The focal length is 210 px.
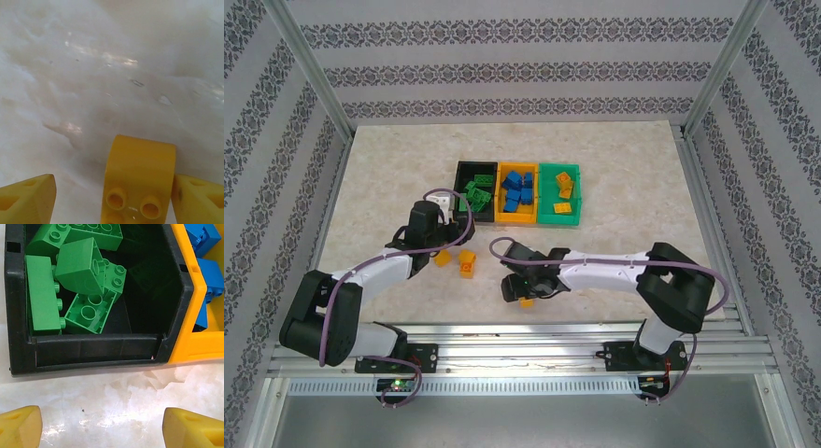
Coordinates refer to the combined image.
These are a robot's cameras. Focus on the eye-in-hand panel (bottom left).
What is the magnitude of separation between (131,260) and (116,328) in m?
0.068

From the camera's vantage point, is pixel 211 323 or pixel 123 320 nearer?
pixel 123 320

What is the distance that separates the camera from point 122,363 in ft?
0.517

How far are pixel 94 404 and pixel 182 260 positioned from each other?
0.129m

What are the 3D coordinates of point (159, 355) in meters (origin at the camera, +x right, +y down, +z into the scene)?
(0.037, 0.015, 0.166)

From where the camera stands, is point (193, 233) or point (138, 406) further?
point (193, 233)

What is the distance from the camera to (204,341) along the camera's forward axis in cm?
18.4

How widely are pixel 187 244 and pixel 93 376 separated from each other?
12.9cm

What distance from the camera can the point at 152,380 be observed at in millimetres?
200

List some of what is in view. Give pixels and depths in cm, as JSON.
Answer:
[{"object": "black bin", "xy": [94, 351], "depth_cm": 14.6}, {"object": "yellow-orange bin", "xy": [222, 345], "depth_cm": 19.7}]

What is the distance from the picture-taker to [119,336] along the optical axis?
0.150 meters

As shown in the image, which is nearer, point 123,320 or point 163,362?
point 163,362

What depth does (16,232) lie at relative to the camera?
0.111 metres

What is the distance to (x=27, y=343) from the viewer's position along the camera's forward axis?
121 millimetres

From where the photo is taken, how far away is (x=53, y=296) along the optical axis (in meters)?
0.155

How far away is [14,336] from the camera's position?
0.116m

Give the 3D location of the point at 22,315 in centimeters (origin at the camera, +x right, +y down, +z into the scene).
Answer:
(-4.9, -1.1, 11.2)

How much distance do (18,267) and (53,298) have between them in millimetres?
52
